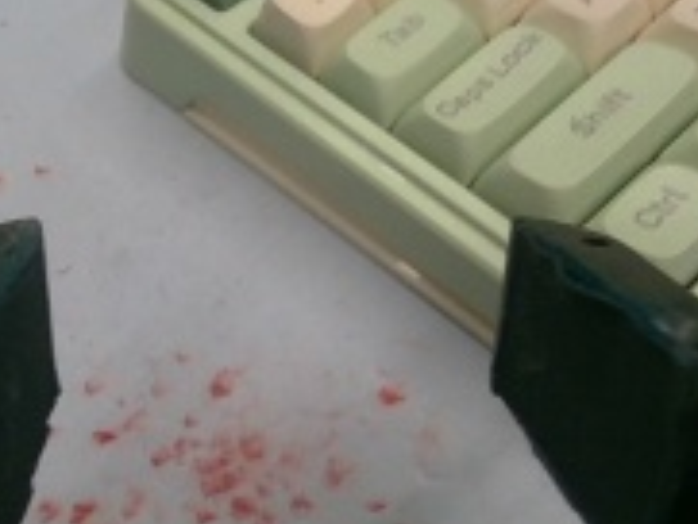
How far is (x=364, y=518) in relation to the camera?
0.14m

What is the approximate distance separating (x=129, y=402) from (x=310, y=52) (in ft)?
0.25

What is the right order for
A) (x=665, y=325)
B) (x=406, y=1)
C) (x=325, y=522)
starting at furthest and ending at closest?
(x=406, y=1)
(x=325, y=522)
(x=665, y=325)

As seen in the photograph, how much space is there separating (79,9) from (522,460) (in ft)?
0.54

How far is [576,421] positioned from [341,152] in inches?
2.98

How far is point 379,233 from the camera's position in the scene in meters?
0.16

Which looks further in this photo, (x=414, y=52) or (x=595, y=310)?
(x=414, y=52)

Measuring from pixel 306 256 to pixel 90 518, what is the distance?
0.07 m

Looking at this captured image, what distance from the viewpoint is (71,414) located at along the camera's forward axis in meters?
0.16

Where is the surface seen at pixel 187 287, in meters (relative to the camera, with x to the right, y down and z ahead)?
(-0.034, 0.005, 0.172)

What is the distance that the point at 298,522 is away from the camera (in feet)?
0.47

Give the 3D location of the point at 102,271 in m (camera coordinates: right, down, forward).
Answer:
(-0.054, 0.002, 0.177)

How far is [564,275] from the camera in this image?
10.0 cm

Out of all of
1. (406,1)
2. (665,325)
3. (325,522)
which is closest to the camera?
(665,325)

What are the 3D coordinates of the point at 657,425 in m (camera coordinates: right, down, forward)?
(0.029, 0.016, 0.084)

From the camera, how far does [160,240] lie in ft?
0.59

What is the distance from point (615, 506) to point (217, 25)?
4.88 inches

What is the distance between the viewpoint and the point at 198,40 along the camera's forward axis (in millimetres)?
173

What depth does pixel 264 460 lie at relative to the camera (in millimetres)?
150

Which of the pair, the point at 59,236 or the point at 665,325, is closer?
the point at 665,325

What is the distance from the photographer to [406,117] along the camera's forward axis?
0.508 ft

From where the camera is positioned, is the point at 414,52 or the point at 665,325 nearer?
the point at 665,325

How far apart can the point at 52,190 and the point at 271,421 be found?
8.1 cm
